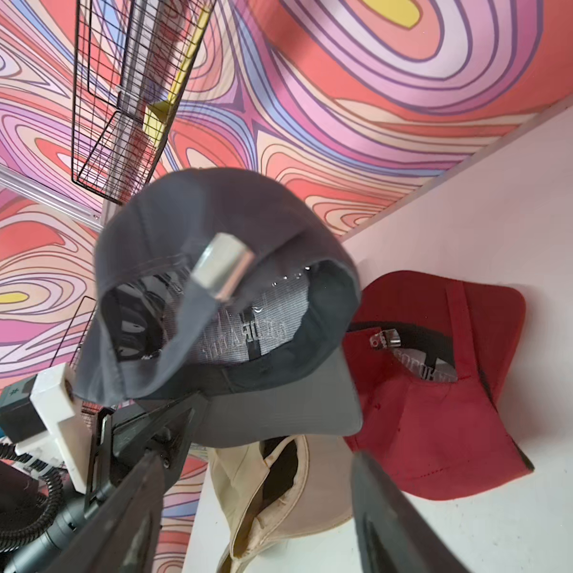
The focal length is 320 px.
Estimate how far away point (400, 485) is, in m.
0.314
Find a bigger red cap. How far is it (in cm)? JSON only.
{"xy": [435, 436], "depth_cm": 29.3}
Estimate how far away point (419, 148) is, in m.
0.491
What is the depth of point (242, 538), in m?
0.367
